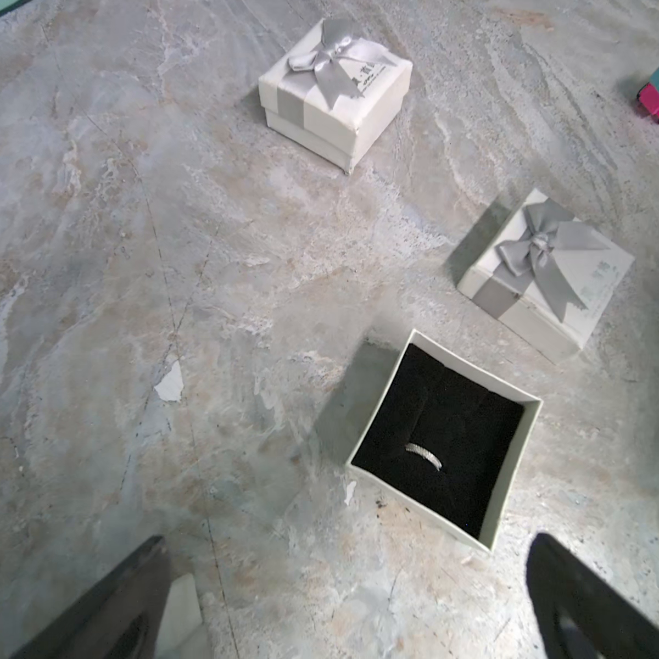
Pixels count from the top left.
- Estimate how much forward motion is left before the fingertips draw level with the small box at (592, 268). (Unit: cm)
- 14.5 cm along the approach axis.
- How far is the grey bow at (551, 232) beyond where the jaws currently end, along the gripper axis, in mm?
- Something like 160 mm.
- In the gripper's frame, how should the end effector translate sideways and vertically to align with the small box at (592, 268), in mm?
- Move 141 mm right and 24 mm up.
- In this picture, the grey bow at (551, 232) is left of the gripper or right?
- Pretty sure it's right.
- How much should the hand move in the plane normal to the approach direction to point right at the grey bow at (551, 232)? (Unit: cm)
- You'd move 12.1 cm right and 4.0 cm up.
